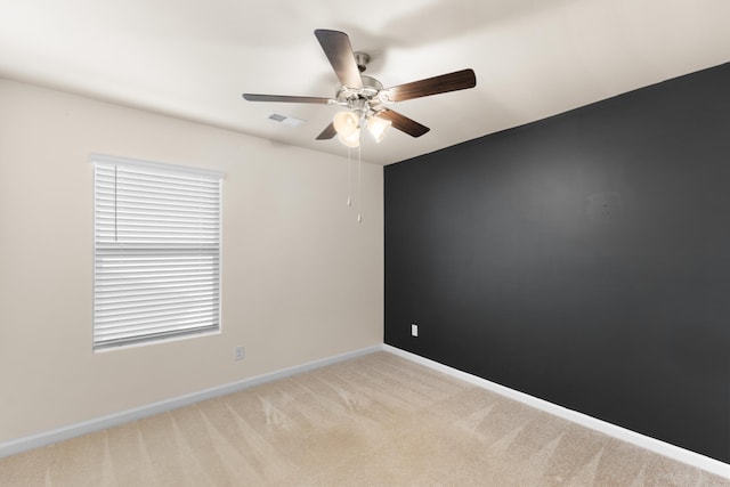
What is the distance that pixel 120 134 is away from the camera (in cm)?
253

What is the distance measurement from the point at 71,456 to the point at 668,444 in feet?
12.6

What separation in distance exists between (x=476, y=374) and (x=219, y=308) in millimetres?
2512

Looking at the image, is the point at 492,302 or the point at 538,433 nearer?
the point at 538,433

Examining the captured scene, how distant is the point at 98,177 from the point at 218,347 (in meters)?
1.66

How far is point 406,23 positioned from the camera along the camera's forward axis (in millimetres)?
1610

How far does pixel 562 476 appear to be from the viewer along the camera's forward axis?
197 cm

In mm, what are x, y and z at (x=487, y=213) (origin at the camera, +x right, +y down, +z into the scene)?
(1181, -286, 3211)

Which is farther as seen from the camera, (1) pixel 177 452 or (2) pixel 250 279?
(2) pixel 250 279

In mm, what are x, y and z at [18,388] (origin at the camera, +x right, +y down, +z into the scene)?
(-2262, 947, 2180)

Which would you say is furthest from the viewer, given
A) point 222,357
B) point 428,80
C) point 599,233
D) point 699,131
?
point 222,357

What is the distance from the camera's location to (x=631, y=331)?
2.33 metres

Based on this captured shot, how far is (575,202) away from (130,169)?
3.48 m

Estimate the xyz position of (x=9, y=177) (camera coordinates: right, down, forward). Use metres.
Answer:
(-2.31, -0.43, 2.16)

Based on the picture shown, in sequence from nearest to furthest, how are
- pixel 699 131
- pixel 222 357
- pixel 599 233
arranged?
pixel 699 131
pixel 599 233
pixel 222 357

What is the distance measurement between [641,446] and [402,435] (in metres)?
1.60

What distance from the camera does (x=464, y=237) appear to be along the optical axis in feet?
11.2

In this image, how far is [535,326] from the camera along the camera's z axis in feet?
9.32

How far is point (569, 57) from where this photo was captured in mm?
1912

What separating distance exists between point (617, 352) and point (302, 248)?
2839mm

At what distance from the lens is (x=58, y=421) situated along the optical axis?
7.55 feet

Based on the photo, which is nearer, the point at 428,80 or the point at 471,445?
the point at 428,80

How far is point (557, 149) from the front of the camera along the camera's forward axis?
271 cm
